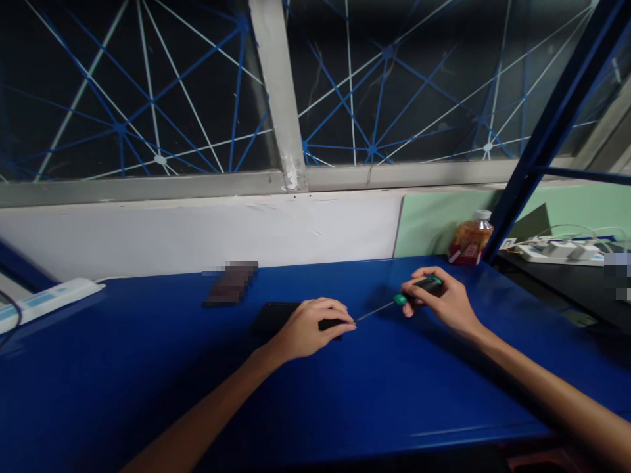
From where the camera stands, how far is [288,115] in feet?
1.294

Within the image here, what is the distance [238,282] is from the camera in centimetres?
45.7

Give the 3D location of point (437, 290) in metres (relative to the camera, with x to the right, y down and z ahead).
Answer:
(0.182, 0.106, 0.289)

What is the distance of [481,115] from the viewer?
427mm

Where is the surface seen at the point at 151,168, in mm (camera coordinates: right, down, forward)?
(-369, -204, 487)

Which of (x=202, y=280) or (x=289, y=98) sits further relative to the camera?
(x=202, y=280)

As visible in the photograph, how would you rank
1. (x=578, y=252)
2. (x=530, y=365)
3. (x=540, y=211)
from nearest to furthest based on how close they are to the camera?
1. (x=530, y=365)
2. (x=578, y=252)
3. (x=540, y=211)

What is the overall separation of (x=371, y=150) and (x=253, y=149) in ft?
0.905

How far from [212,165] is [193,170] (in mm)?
50

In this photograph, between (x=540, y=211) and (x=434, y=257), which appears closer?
(x=434, y=257)

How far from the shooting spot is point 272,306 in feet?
1.316

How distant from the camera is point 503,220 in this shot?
44.0 centimetres

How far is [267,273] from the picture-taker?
0.570 meters

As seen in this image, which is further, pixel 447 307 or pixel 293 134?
pixel 293 134

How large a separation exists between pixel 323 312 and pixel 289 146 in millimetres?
422

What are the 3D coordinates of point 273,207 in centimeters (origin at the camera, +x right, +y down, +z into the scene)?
(-9.0, -8.6, 45.0)

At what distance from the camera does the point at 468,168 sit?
0.504 m

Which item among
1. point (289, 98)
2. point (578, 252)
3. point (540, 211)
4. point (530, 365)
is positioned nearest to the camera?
point (530, 365)

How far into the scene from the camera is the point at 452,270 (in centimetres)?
48.4

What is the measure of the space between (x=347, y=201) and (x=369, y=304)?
290mm

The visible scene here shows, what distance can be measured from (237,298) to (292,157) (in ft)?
1.346

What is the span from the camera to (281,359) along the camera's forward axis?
26.4 cm

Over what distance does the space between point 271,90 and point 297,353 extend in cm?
56.5
